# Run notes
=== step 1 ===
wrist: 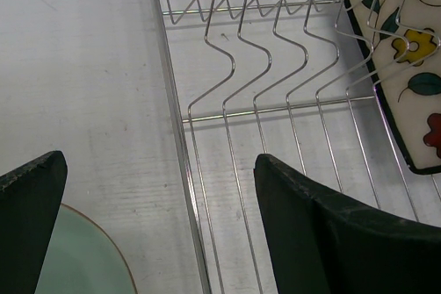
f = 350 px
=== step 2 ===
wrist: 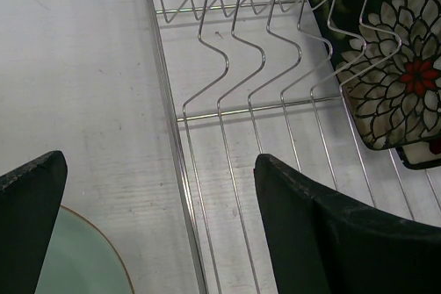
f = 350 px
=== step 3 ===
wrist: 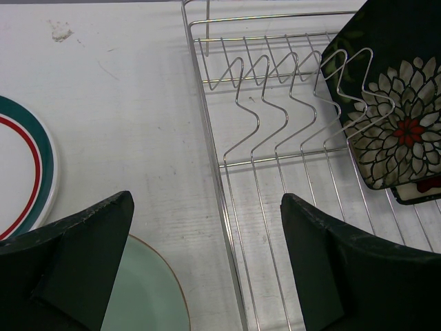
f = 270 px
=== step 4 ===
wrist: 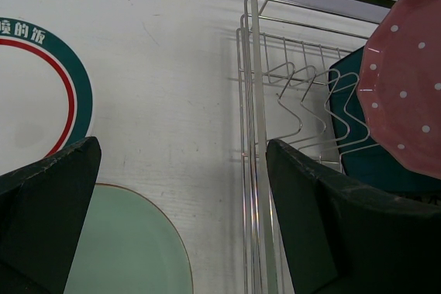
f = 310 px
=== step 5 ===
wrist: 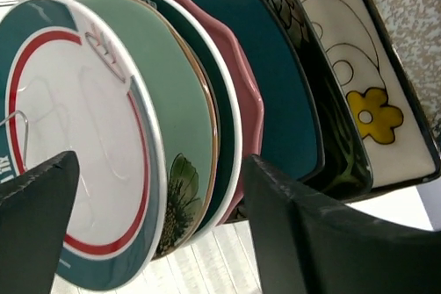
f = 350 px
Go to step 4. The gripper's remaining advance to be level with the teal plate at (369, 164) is 3.5 in.
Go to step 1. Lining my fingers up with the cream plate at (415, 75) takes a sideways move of 8.6 in to the right.
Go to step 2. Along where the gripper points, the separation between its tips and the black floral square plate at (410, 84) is 4.6 in.
